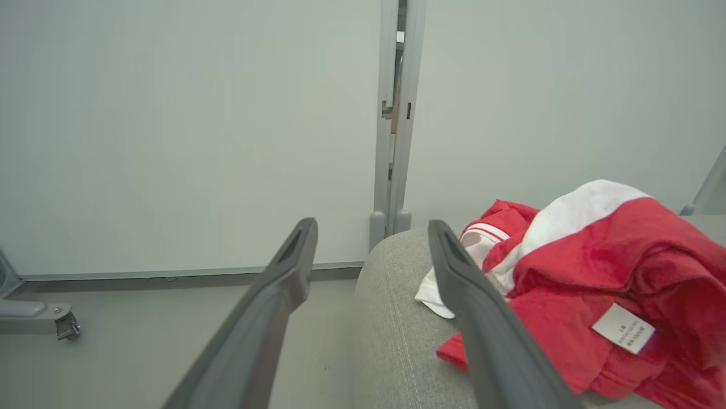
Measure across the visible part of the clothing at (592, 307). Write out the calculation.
Physical size: about 15.8 cm
Edge pixels: (592, 182), (592, 389)
Apparent size = 389 - 182 = 207 px
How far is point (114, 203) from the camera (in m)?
0.62
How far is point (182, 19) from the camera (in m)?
0.49
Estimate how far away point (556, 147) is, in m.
0.69
